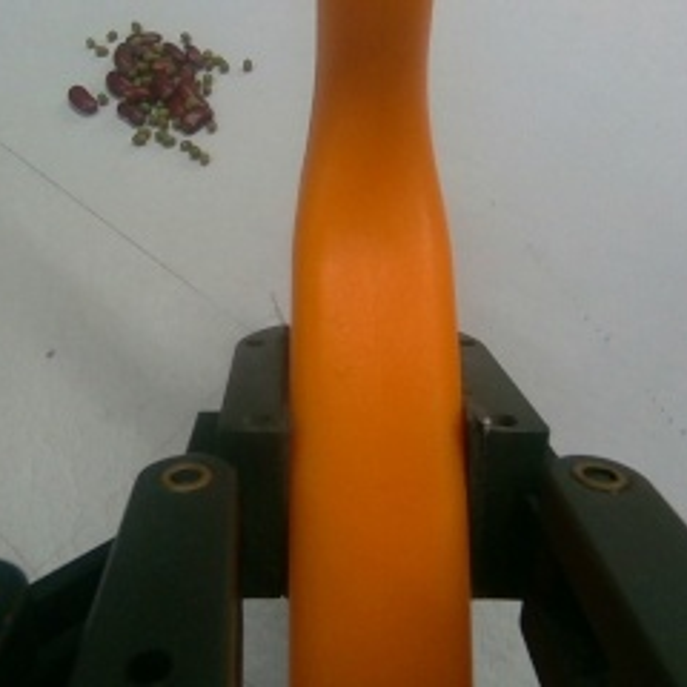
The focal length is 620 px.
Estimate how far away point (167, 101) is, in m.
0.254
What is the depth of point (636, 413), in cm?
18.6
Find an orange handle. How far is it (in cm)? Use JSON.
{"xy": [379, 576], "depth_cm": 7.3}
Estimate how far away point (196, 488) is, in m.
0.070
